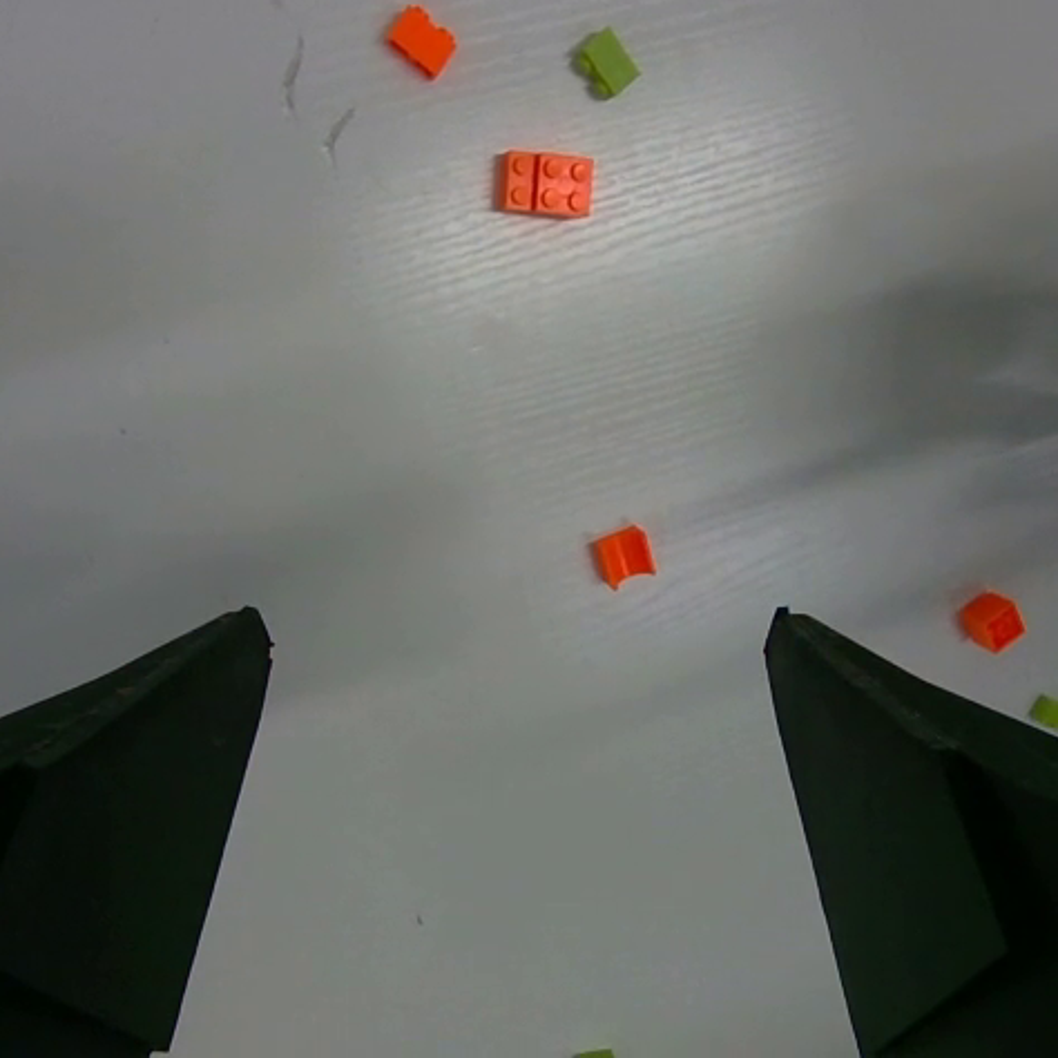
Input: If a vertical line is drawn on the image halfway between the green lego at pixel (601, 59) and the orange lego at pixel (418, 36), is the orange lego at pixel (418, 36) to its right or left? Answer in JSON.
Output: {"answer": "left"}
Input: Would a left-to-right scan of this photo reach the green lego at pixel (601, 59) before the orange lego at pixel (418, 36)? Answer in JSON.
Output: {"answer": "no"}
